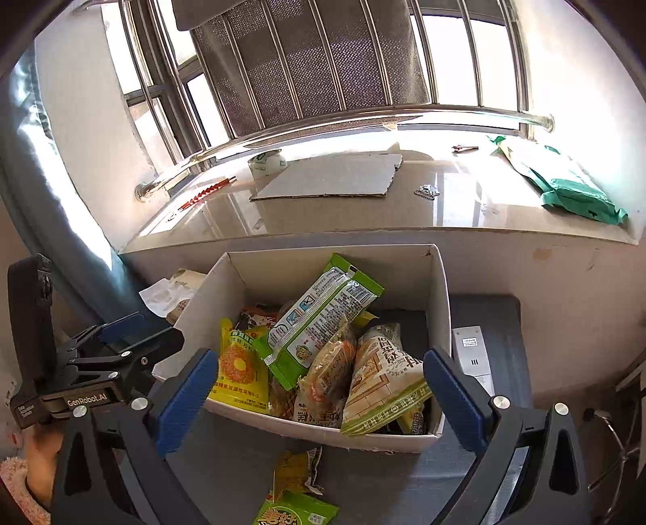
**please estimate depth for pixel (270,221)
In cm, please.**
Estimated at 39 centimeters.

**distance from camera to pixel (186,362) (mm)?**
270 millimeters from the camera.

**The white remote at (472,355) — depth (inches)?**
Close to 10 inches.

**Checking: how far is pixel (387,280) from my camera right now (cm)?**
The depth is 31 centimeters.

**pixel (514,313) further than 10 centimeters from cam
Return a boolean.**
true

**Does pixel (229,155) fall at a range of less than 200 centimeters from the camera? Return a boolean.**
true

